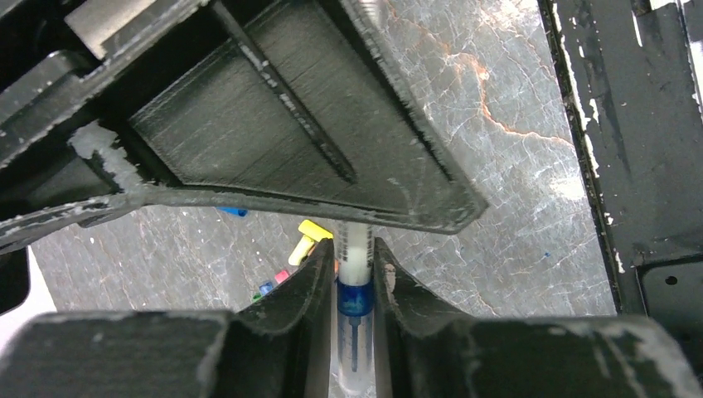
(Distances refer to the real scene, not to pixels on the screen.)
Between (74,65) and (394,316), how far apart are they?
7.9cm

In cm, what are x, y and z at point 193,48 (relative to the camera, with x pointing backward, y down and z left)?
(-7.9, -3.4, 3.6)

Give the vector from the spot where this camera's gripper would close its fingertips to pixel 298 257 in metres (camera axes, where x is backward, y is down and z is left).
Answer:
(-0.186, 0.035, 0.052)

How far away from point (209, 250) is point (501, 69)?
1.086 feet

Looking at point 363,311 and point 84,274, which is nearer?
point 363,311

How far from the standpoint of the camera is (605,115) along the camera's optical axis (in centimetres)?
23.0

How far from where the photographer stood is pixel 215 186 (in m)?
0.088

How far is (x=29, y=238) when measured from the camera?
8.5 centimetres

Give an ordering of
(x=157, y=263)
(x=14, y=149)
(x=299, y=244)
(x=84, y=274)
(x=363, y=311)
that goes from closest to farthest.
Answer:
1. (x=14, y=149)
2. (x=363, y=311)
3. (x=299, y=244)
4. (x=157, y=263)
5. (x=84, y=274)

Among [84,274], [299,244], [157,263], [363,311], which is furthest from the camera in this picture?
[84,274]

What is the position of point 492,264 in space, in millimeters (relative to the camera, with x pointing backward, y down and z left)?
(-277, 50, -105)

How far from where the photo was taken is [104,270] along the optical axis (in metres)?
0.469

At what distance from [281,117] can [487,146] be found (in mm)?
208

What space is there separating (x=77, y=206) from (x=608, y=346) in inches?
3.65

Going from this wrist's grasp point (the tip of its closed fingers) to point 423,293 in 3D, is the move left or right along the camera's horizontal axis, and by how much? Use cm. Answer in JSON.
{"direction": "right", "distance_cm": 1.8}

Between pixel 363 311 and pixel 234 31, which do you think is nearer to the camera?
pixel 234 31

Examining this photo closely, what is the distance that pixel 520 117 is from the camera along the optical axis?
0.249m

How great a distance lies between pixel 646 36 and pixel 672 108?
0.046m

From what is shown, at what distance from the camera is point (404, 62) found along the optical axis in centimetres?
27.1

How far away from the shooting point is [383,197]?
93 mm

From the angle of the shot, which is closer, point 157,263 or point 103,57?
point 103,57

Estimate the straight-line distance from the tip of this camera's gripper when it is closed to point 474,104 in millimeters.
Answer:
165

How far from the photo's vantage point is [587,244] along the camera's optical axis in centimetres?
25.0

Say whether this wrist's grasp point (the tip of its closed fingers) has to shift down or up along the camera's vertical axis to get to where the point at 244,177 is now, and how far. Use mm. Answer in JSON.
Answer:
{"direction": "up", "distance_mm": 24}

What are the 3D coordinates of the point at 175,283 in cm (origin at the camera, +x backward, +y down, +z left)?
(-42.2, 9.9, 21.5)

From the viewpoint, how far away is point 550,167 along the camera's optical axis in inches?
9.78

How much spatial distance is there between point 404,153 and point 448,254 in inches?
8.43
